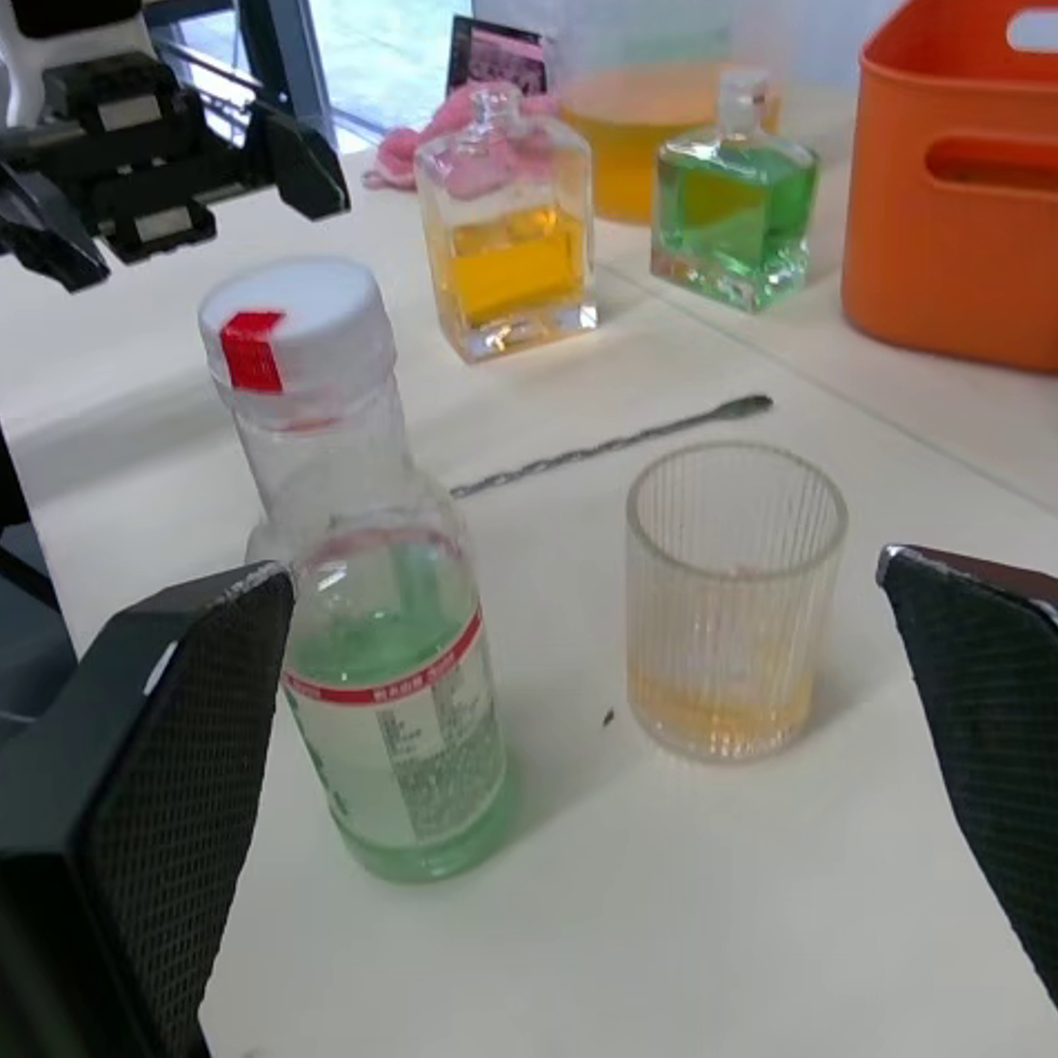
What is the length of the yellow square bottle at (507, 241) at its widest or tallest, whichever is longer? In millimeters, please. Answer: Probably 147 mm.
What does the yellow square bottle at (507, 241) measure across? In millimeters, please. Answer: About 95 mm.
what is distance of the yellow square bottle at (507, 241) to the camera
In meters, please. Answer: Around 0.493 m.
